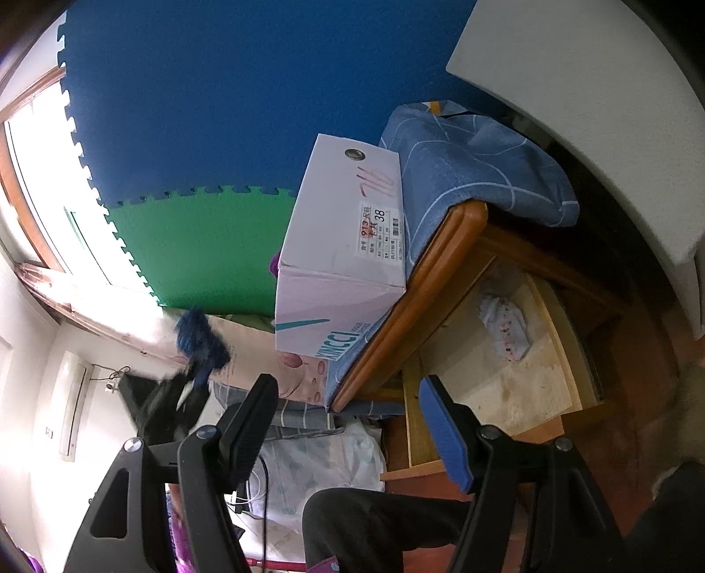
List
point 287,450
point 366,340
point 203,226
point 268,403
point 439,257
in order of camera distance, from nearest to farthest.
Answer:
point 268,403
point 439,257
point 366,340
point 203,226
point 287,450

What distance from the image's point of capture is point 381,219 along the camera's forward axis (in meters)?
0.26

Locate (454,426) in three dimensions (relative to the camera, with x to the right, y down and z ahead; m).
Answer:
(0.037, 0.043, 0.082)

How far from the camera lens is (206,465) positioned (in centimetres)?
6.0

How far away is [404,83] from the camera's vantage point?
1.221 feet

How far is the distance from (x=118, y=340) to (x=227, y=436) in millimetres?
1424

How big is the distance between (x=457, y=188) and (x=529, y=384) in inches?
11.06

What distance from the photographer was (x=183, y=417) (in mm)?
302

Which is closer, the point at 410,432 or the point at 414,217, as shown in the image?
the point at 414,217

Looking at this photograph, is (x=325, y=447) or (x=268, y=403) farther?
(x=325, y=447)

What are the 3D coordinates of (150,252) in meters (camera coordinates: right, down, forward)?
(-0.634, -0.169, 0.687)

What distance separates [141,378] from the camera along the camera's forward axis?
0.976 ft

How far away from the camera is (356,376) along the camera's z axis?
378 millimetres

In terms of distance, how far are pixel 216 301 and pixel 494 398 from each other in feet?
3.32

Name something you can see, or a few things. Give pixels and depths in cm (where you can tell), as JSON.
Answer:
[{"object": "wooden cabinet", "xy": [441, 269], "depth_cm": 20.7}, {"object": "drawer", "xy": [494, 375], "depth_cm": 37.3}, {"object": "dark trouser leg", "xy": [375, 524]}]

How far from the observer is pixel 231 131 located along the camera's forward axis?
1.458 ft

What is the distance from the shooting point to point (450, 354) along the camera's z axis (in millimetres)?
509

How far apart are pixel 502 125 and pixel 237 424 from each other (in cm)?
41.5
